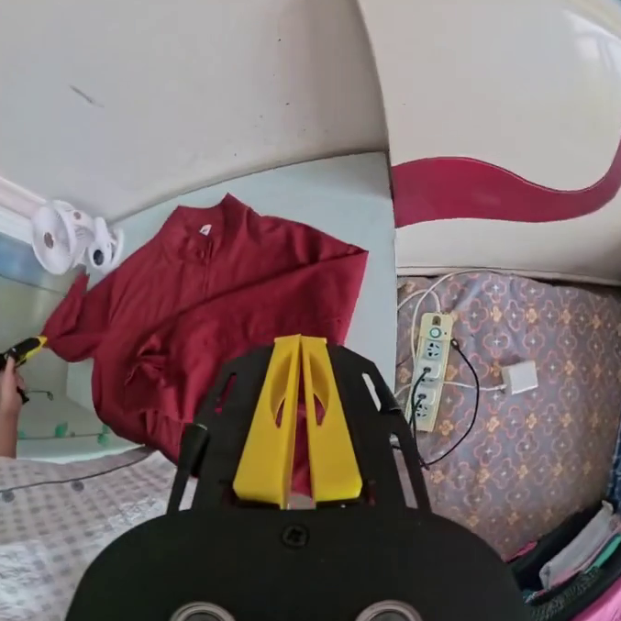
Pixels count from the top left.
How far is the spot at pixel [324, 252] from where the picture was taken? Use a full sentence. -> The picture puts the spot at pixel [324, 252] at a depth of 16.7 inches.
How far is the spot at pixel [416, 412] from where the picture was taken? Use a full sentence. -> The picture puts the spot at pixel [416, 412] at a depth of 22.1 inches.
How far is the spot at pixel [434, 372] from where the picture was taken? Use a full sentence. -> The picture puts the spot at pixel [434, 372] at a depth of 21.9 inches.
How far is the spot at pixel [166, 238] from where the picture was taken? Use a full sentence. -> The picture puts the spot at pixel [166, 238] at a depth of 21.7 inches.
